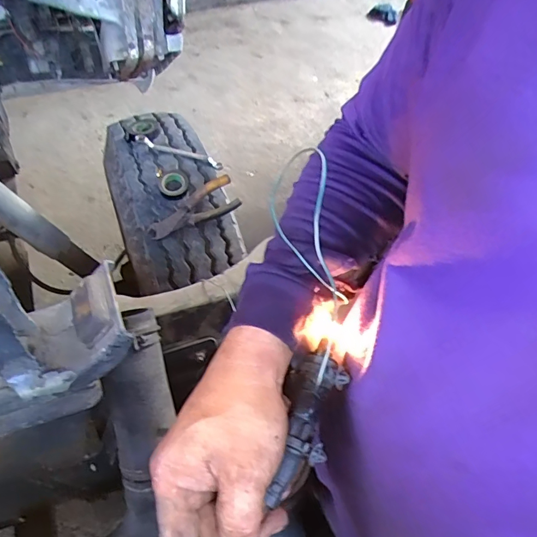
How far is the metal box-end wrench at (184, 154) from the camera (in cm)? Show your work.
Edges: (135, 138), (222, 166)
Actual span across the view ≈ 16.5 cm
Span in pixels = √((222 - 135)² + (166 - 138)²) = 91 px
Focal length ≈ 440 px
Distance from the camera = focal length × actual span / span in pixels = 440 × 16.5 / 91 = 79.8 cm
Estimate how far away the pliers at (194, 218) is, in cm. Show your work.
Edges: (153, 238), (238, 199)
Actual span across the view ≈ 15.6 cm
Span in pixels = √((238 - 153)² + (238 - 199)²) = 94 px
Distance from the camera = focal length × actual span / span in pixels = 440 × 15.6 / 94 = 73.0 cm
